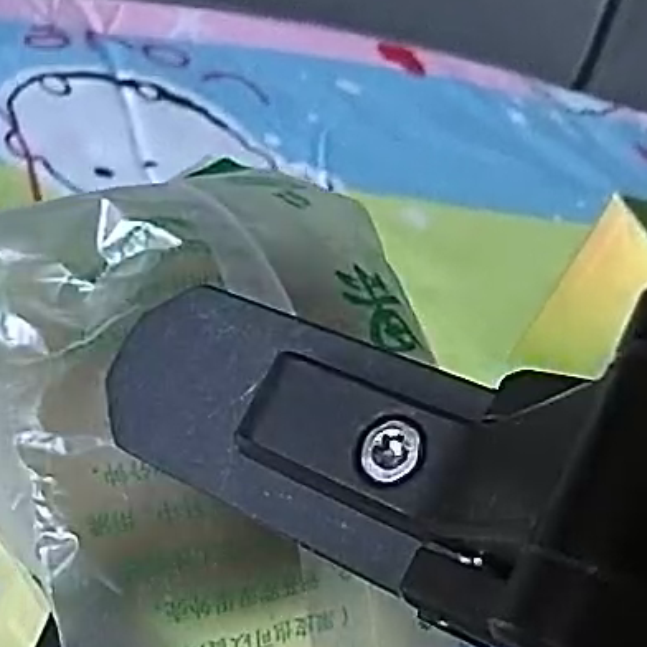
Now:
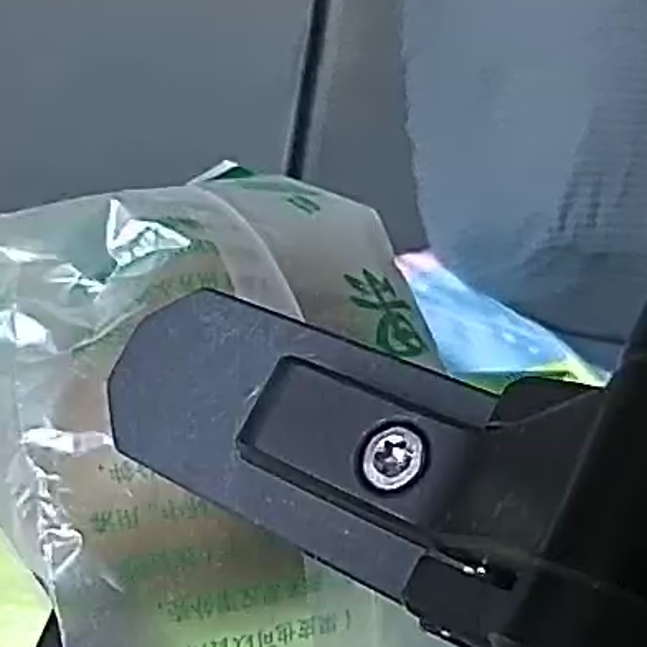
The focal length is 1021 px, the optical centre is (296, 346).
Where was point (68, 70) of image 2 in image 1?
out of view
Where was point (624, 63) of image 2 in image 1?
out of view
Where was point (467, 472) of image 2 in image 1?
on the gripper
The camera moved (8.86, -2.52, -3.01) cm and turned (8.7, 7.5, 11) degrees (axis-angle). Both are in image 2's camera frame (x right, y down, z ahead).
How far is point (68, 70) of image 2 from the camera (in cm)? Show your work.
Match in image 1: out of view, so can't triangulate
Estimated depth ≈ 60.2 cm
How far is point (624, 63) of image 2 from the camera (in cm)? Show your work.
Match in image 1: out of view, so can't triangulate
Estimated depth ≈ 59.1 cm
